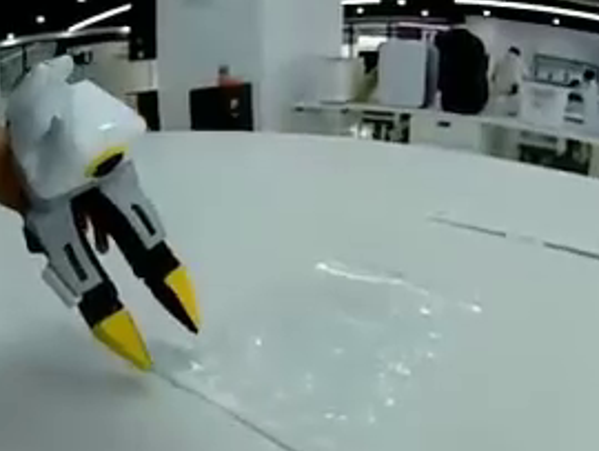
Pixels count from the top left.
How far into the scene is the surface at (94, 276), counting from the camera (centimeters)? 29.5
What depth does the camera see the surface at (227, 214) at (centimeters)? 66.4
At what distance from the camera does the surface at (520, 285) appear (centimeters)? 43.6
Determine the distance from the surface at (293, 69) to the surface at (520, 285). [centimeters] 265.1
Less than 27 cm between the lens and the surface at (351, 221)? nope
